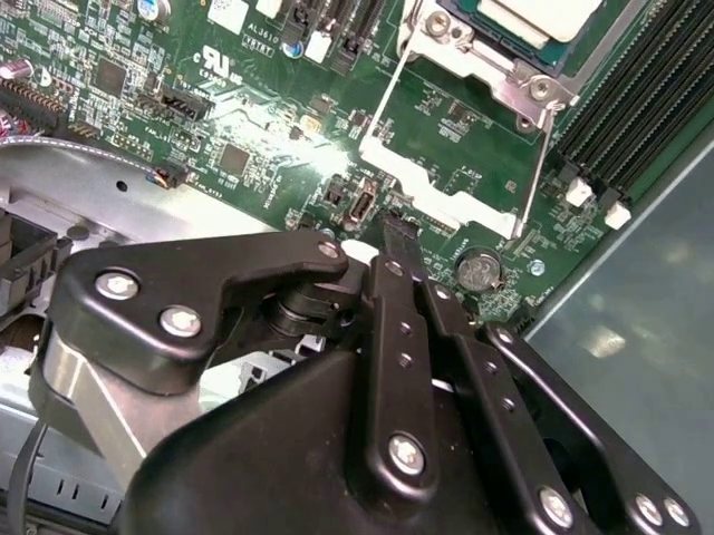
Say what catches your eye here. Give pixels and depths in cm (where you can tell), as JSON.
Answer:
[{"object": "thin silver cpu cover", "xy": [438, 203], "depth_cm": 14.0}, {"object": "small flat square cpu", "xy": [533, 15]}, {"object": "round silver coin battery", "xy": [479, 270], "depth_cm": 20.6}]

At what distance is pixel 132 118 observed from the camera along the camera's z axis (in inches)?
7.37

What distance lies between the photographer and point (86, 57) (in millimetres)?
176

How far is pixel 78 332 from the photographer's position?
6.8 centimetres

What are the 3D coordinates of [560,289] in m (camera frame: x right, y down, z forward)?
(0.099, 0.012, 0.213)

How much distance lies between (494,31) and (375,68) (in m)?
0.045

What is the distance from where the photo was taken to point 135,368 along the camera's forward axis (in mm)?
68

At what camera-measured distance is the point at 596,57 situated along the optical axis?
0.163 metres

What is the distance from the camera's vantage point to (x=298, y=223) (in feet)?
0.677

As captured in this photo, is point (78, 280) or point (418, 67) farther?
point (418, 67)

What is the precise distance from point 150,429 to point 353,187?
0.479ft

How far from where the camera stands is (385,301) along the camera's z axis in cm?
10.3

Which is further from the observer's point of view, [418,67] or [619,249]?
[619,249]

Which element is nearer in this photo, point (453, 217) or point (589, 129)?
point (453, 217)

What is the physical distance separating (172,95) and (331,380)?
143mm

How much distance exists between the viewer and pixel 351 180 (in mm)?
194

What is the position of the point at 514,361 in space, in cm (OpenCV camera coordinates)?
(4.2, 2.6, 11.5)

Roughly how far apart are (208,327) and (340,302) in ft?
0.151
